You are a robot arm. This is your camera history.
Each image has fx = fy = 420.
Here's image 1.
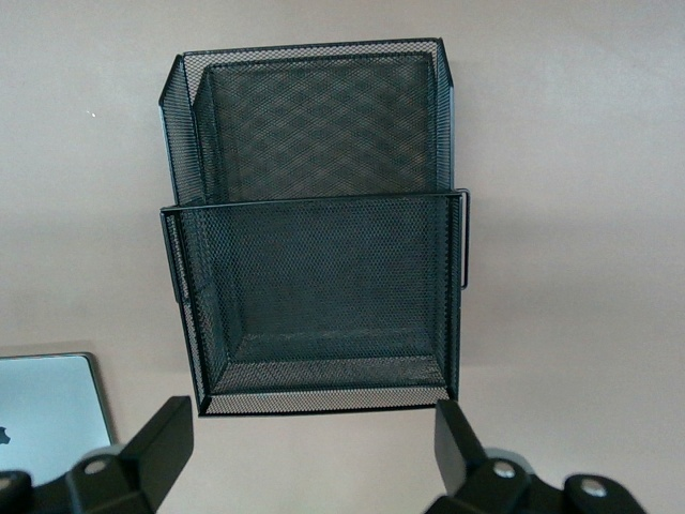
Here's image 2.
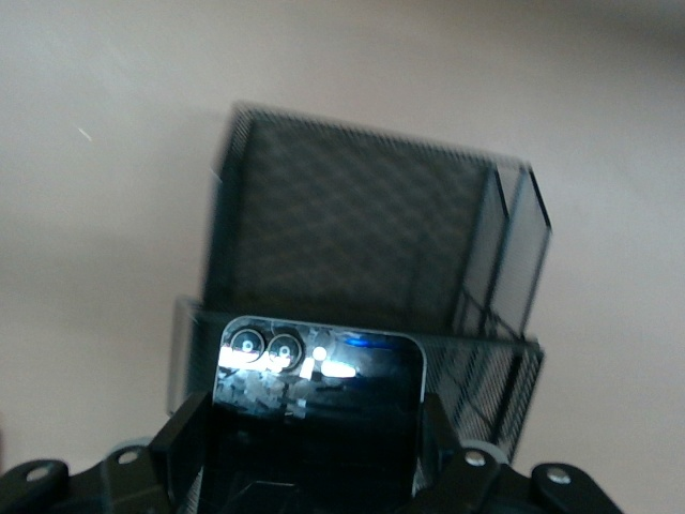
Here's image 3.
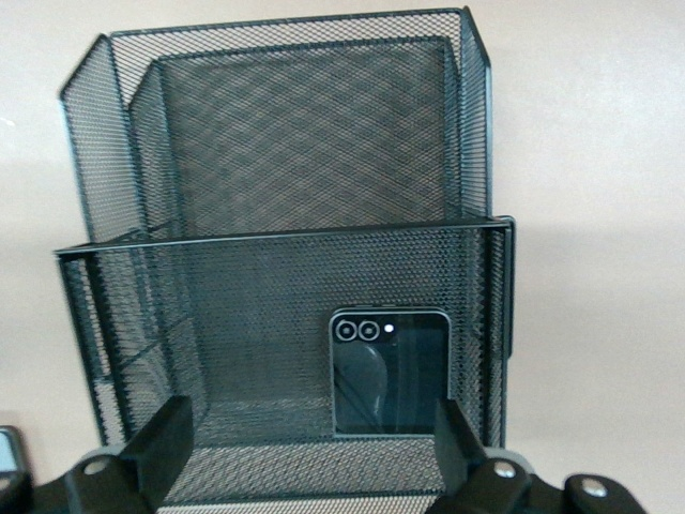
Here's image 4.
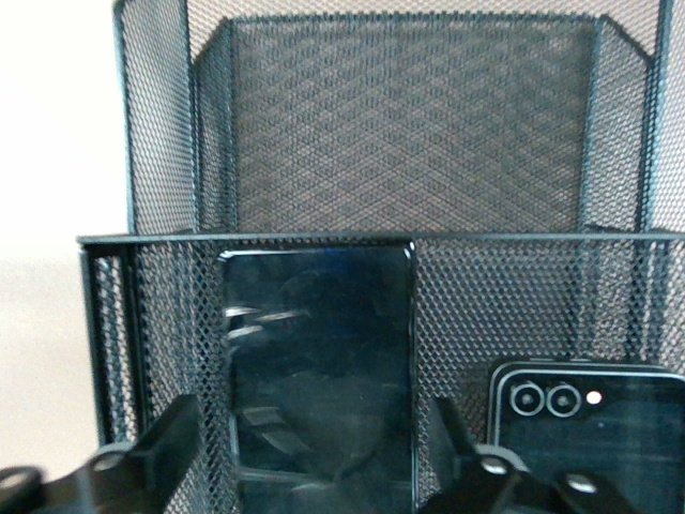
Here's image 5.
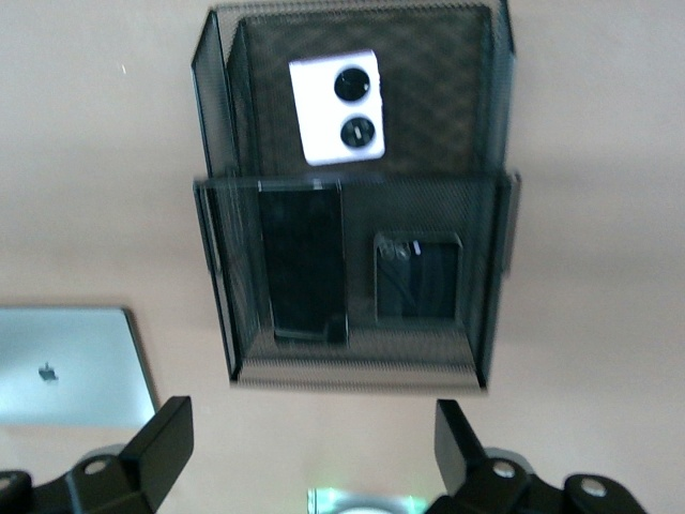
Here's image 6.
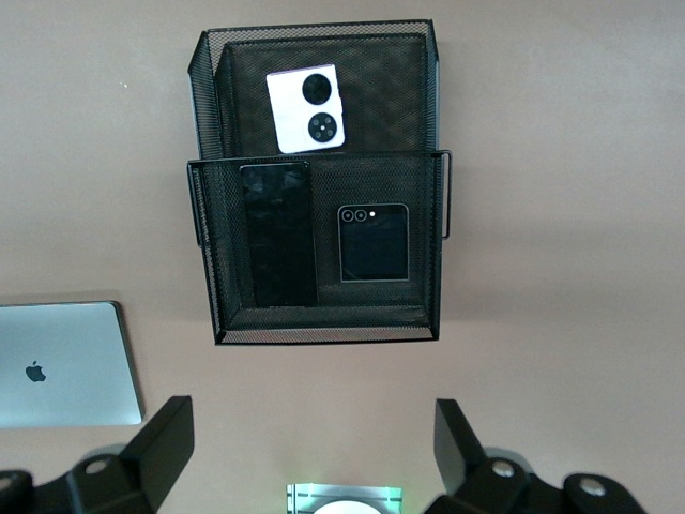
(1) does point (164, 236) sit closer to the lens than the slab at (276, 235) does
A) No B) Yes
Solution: A
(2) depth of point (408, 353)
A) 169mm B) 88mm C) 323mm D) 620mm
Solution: D
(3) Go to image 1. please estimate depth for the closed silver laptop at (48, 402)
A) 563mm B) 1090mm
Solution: A
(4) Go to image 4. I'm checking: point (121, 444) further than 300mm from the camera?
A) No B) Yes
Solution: A
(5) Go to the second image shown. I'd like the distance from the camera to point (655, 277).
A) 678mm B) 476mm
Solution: B
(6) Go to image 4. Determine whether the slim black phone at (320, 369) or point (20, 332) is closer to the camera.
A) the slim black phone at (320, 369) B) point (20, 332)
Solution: A
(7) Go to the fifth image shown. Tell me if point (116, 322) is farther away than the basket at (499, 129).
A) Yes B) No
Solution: A
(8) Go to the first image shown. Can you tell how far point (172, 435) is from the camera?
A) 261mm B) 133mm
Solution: B
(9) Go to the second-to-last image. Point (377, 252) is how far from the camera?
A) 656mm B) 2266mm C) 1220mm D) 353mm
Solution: D
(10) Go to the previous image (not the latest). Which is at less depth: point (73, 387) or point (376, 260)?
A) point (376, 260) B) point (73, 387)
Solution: A
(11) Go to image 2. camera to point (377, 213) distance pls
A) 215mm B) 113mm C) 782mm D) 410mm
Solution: D
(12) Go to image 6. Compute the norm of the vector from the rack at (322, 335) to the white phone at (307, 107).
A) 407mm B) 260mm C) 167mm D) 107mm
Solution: B
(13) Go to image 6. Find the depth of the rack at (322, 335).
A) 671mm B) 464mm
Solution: B
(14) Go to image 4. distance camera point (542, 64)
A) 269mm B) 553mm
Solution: A
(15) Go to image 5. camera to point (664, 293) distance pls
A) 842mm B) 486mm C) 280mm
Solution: B
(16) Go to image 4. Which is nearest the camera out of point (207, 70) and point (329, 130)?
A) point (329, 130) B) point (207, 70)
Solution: B
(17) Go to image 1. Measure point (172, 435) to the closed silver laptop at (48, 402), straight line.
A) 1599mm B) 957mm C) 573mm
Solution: C
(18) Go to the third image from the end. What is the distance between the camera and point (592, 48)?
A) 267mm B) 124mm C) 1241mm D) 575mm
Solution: A
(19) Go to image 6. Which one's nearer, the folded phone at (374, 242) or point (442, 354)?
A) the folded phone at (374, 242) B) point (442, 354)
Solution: A
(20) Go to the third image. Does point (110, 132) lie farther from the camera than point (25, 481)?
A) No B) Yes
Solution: B
